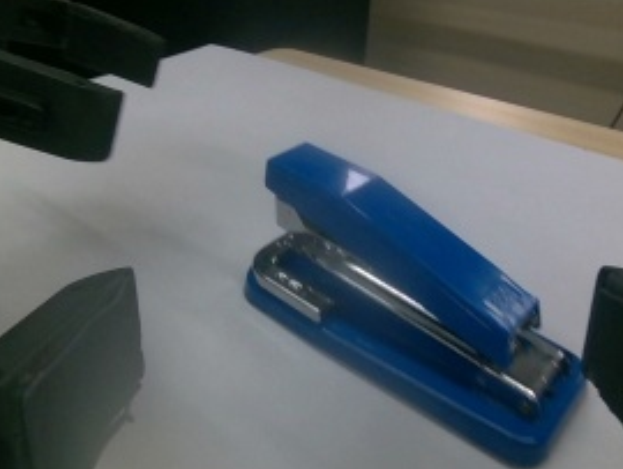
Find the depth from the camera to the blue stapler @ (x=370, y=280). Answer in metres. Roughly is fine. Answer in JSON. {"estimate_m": 0.18}
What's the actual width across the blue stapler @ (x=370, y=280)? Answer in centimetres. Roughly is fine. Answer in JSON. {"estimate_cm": 6}
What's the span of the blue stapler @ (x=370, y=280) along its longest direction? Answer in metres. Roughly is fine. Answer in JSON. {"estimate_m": 0.13}
